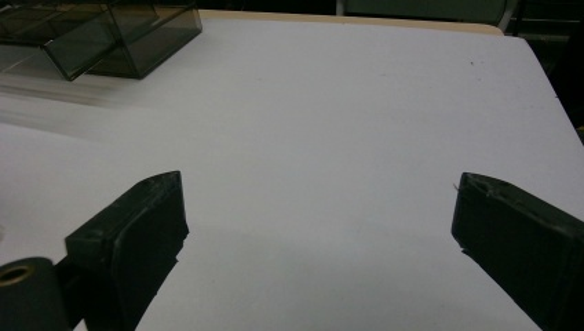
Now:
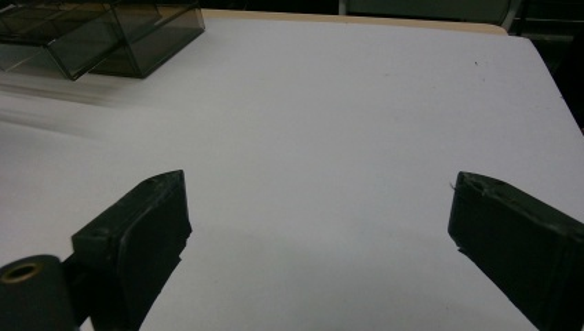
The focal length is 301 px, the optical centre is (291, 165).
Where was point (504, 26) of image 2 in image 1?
[500, 27]
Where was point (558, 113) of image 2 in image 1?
[553, 113]
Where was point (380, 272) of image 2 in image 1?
[377, 271]
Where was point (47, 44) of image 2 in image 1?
[44, 45]
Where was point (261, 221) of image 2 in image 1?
[258, 221]
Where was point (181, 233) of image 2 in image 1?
[177, 235]
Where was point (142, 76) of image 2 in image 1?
[139, 77]
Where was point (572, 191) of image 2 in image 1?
[566, 189]
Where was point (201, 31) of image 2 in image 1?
[198, 31]
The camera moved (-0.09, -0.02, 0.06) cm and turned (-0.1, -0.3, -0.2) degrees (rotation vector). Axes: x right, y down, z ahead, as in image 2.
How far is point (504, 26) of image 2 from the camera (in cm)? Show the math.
In image 1: (500, 27)
Lens distortion: small
With the camera's turn undone = (500, 27) rotated by (0.1, 0.3, 0.2) degrees = (503, 27)
Parallax in x = 503 - 504 = -1 px, too small to triangulate
Depth by eye ≈ 130.8 cm
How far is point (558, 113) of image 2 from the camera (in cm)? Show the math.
In image 1: (553, 113)
Lens distortion: small
With the camera's turn undone = (553, 113) rotated by (0.1, 0.3, 0.2) degrees = (556, 113)
Parallax in x = 556 - 558 = -2 px, too small to triangulate
Depth by eye ≈ 22.5 cm
